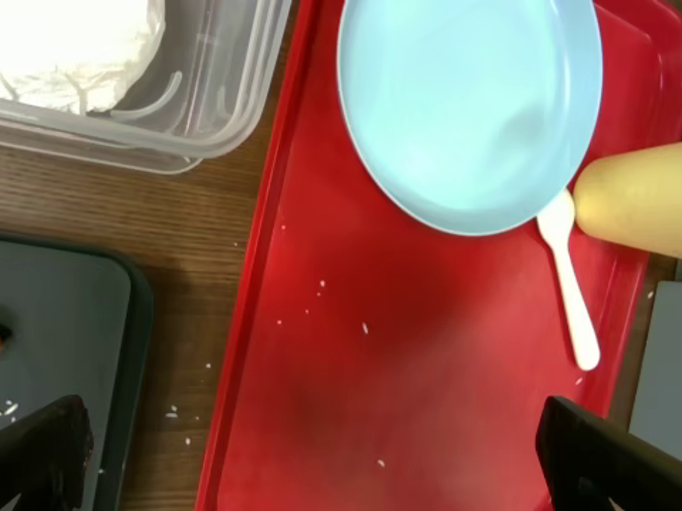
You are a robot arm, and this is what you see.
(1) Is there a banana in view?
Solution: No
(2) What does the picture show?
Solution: A view from above of a red tray on a wooden table, holding a light blue round dish, a white spoon and a yellow object, with a clear plastic container and a dark tray to the left and black gripper fingers at the bottom corners.
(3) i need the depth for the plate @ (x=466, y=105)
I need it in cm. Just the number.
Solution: 29
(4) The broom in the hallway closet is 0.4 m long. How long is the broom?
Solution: 0.4 m
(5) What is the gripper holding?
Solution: Nothing
